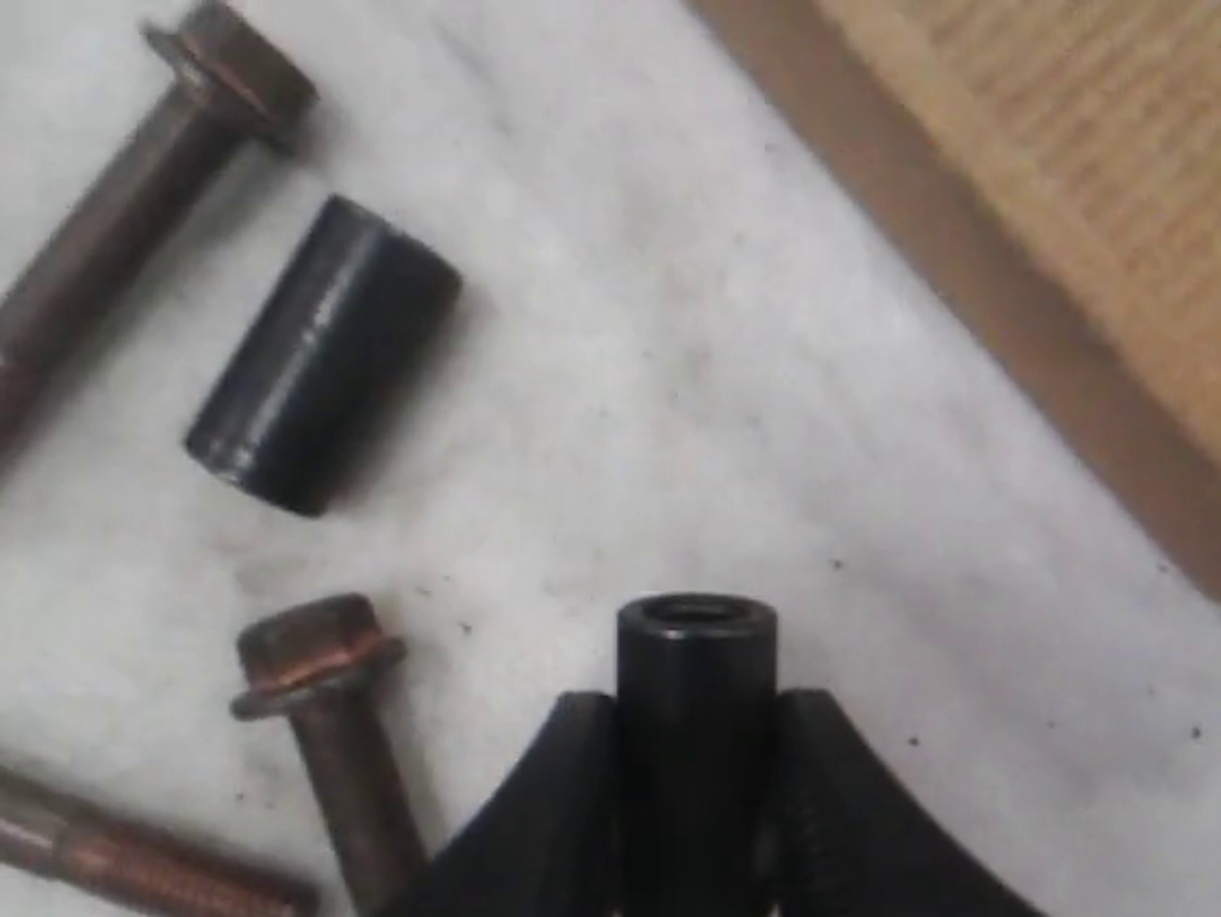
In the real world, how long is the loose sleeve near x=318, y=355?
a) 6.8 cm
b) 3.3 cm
b) 3.3 cm
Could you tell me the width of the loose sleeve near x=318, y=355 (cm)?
1.6 cm
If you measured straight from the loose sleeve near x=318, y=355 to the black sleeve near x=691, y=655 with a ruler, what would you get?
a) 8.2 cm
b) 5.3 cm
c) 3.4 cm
b) 5.3 cm
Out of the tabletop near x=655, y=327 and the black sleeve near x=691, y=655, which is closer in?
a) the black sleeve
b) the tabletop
a) the black sleeve
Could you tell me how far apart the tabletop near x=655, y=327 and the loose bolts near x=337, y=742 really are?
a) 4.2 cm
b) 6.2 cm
b) 6.2 cm
